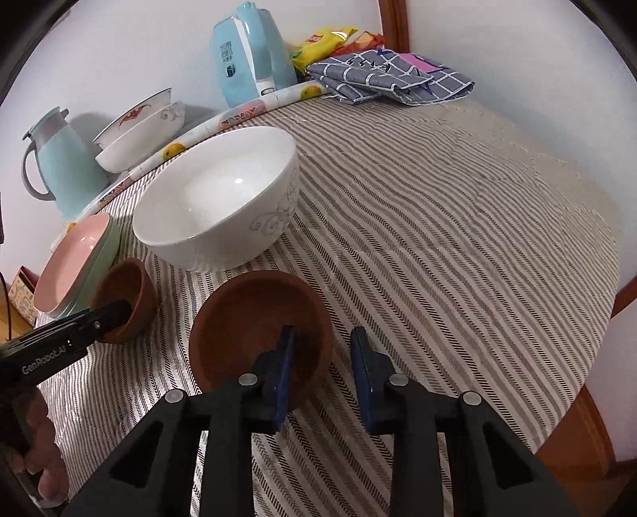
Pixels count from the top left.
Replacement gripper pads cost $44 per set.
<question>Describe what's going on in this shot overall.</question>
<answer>A wrist or hand-held gripper camera looks down at a table covered with a striped cloth, with white, brown and pink bowls on it. Two blue jugs, some snack packets and a folded checked cloth sit toward the back near a white wall. The dark gripper jaws reach in from the bottom, near a brown bowl, and someone's fingers show at the lower left.</answer>
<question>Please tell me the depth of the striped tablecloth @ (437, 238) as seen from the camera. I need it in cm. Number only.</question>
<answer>15.5</answer>
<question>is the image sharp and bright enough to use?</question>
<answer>Yes, it's evenly lit and mostly sharp, with some wide-angle distortion.</answer>
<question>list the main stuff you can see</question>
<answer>White bowls, brown bowls, a pink and green bowl stack, two blue jugs, snack packets, a rolled-up patterned sheet, a folded checked cloth, a striped tablecloth and a black gripper.</answer>
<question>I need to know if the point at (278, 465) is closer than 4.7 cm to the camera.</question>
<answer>no</answer>
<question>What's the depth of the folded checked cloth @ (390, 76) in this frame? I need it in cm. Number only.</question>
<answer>27.8</answer>
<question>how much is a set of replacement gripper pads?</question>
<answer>$44 per set</answer>
